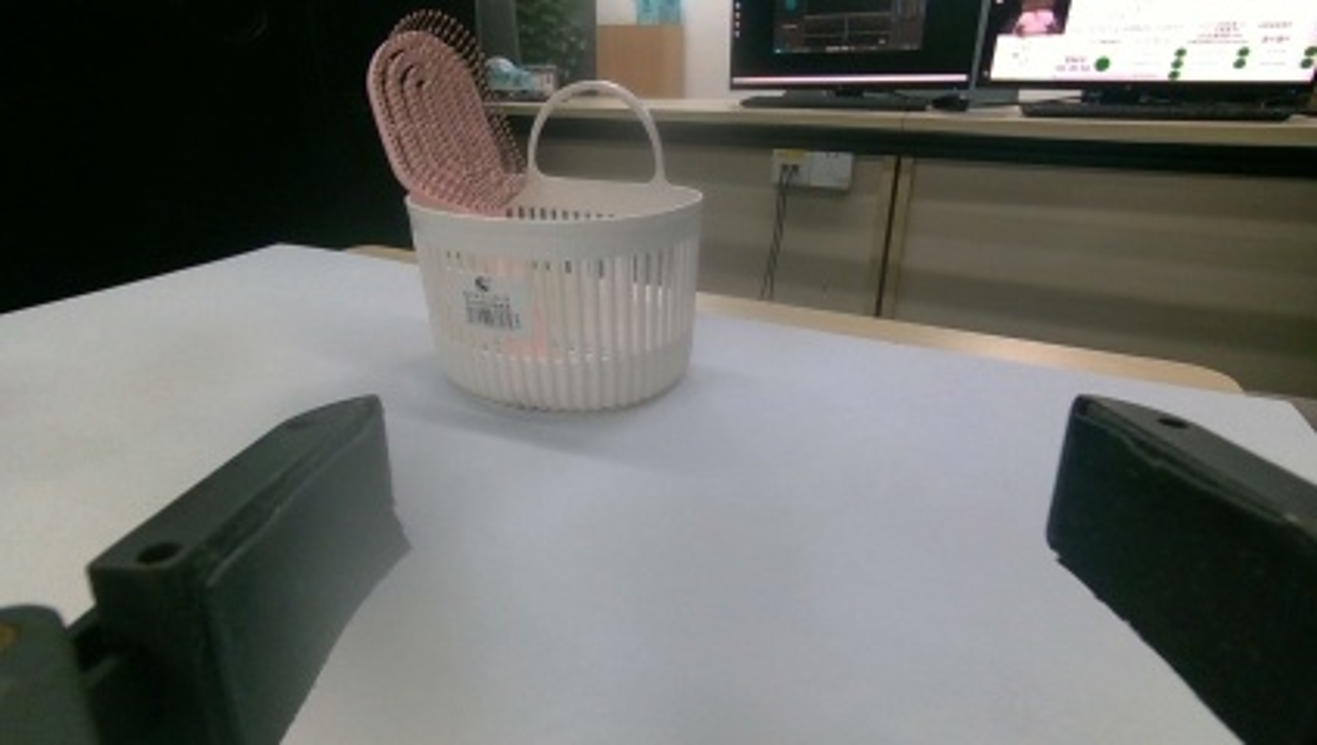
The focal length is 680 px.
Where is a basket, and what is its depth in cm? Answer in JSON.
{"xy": [560, 280], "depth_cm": 31.0}
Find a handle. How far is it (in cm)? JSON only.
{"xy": [601, 85], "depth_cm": 37.7}
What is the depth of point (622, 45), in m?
4.23
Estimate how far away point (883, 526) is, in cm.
26.3
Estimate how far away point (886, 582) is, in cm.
23.5
